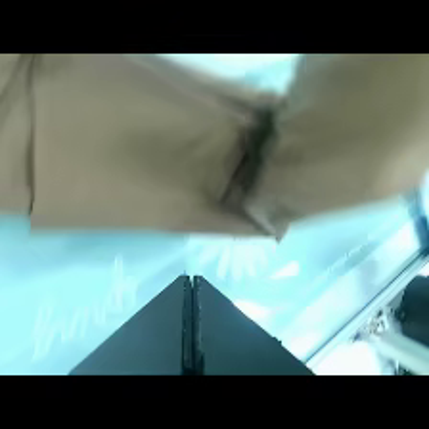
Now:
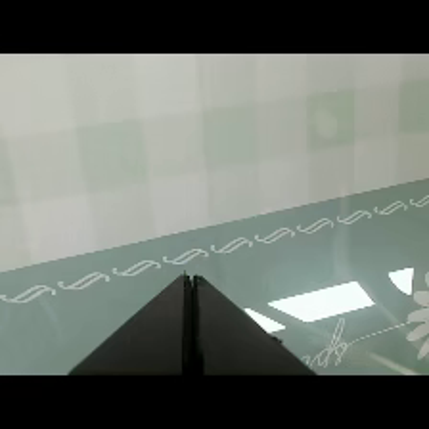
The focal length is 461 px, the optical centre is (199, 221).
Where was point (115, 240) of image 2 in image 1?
out of view
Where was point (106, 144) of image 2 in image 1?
out of view
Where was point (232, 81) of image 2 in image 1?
out of view
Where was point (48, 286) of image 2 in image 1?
out of view
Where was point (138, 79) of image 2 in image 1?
out of view
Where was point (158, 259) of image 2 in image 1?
out of view
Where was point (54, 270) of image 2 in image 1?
out of view
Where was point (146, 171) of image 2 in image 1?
out of view
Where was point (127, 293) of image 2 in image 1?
out of view
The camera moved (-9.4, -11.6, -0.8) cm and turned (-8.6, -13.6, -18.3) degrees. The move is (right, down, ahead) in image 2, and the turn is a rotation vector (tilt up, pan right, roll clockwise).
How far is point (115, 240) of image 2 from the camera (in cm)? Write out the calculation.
In image 1: out of view, so can't triangulate
Estimated depth ≈ 29.7 cm
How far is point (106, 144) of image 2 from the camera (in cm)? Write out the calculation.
In image 1: out of view, so can't triangulate
Estimated depth ≈ 27.7 cm
